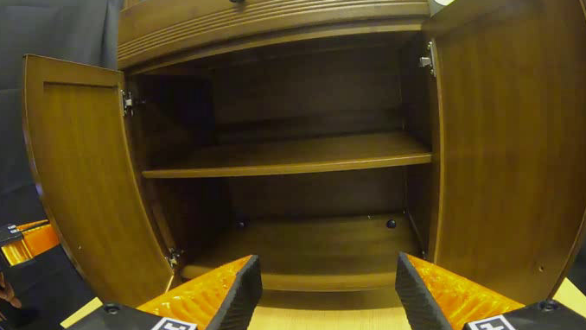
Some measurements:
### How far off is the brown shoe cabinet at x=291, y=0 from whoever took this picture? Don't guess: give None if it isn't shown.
319 mm

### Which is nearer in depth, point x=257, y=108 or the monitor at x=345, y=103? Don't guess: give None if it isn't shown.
None

